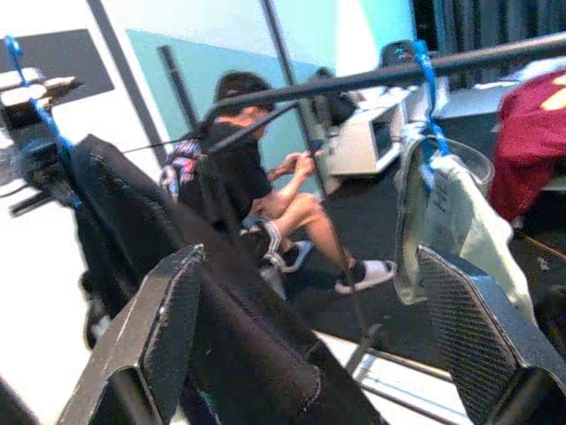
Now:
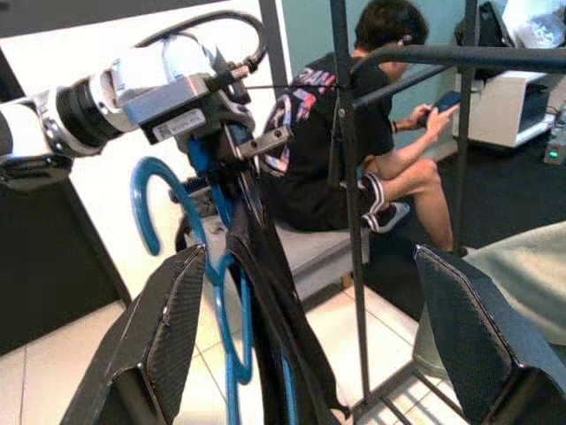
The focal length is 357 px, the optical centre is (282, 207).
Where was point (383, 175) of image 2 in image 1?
[272, 215]
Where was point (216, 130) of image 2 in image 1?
moved
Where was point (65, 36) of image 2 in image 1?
out of view
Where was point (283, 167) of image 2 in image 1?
hidden
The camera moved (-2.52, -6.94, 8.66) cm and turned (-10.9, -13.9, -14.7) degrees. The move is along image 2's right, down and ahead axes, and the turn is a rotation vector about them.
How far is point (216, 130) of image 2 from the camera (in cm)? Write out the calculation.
In image 1: it moved, so can't triangulate
Estimated depth ~ 27.1 cm
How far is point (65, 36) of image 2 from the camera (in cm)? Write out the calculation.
In image 1: out of view, so can't triangulate
Estimated depth ~ 92.4 cm
